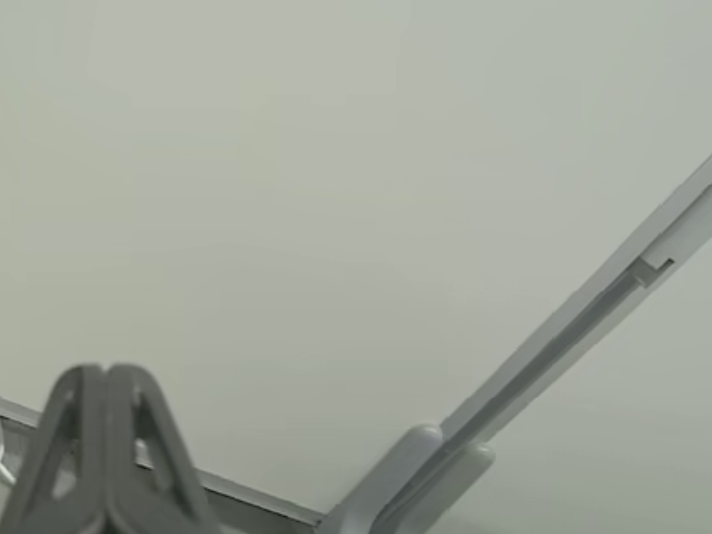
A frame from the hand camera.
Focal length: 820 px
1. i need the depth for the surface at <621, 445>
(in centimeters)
around 101.0 centimeters
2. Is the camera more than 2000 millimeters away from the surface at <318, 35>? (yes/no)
no
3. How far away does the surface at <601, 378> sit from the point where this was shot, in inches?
around 37.1 inches
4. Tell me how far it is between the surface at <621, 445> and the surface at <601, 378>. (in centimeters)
around 11.4 centimeters
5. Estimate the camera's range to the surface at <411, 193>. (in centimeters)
around 74.2 centimeters
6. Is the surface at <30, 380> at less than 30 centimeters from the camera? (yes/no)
no
